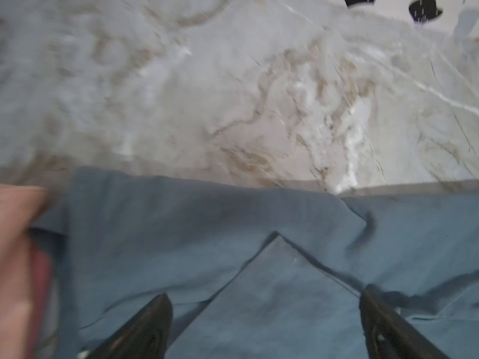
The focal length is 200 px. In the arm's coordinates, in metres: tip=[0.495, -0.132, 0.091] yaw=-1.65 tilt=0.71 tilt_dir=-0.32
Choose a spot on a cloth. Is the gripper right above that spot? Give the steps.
Cloth: at (458, 256)
Where the gripper would land: (246, 276)
Error right in the picture ≈ 0.215 m
Error up in the picture ≈ 0.010 m
Picture right, in the arm's axes = (cos(yaw), sin(yaw)) = (cos(-1.65), sin(-1.65)) = (-0.079, -0.997)
Picture up, in the arm's axes = (-sin(yaw), cos(yaw)) = (0.997, -0.079)
Move = error right × picture right + error up × picture up = 0.215 × (-0.079, -0.997) + 0.010 × (0.997, -0.079) = (-0.007, -0.215) m
Target = tip + move = (0.495, -0.132) + (-0.007, -0.215) = (0.488, -0.347) m
Length of the move = √((-0.007)² + (-0.215)²) = 0.215 m
Lined up (within 0.02 m)? 0.215 ≥ 0.02, so no
